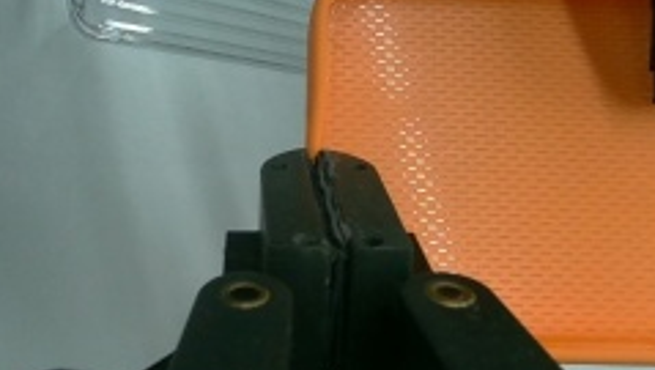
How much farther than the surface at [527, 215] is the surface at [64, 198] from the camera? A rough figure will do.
56 mm
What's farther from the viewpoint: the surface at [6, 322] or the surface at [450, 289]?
the surface at [6, 322]
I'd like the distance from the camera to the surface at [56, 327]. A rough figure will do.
152 mm
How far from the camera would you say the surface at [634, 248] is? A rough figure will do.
113 mm
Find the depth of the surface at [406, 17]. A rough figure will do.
120 mm
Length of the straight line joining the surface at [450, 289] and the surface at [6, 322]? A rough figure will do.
123 mm
